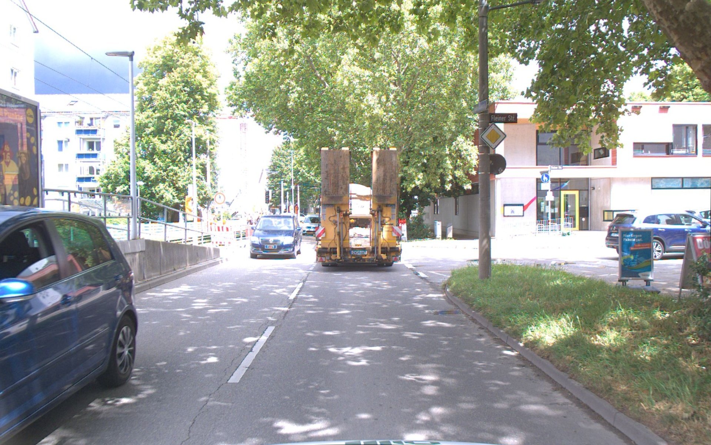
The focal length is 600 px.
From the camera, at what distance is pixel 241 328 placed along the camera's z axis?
8408mm

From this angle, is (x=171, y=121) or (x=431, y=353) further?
(x=171, y=121)

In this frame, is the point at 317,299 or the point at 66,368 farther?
the point at 317,299

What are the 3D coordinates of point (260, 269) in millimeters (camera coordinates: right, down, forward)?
(-3076, 1457, 18166)

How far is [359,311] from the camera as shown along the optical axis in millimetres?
10057

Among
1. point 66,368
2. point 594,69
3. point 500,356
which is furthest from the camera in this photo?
point 594,69

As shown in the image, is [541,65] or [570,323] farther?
[541,65]

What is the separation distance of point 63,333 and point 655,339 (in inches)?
208

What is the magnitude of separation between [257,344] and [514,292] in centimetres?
443

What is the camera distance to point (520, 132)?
39479 millimetres

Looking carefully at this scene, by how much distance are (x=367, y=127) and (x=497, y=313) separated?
25201 mm

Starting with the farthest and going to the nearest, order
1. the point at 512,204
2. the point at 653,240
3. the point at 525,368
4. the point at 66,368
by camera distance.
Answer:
the point at 512,204 > the point at 653,240 > the point at 525,368 > the point at 66,368

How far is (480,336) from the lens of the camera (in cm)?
793

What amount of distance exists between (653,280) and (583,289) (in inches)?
203

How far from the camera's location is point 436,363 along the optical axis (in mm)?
6499

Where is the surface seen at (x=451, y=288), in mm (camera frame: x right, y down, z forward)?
(1797, 1321, 11892)

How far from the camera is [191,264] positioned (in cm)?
1741

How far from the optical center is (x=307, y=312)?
33.0 ft

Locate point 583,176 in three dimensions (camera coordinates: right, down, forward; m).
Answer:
(13.62, -2.46, 36.61)

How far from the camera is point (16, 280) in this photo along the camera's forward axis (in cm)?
391

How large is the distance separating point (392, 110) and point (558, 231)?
41.0 ft

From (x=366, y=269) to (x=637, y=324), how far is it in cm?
1235

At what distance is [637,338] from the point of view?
19.9 ft
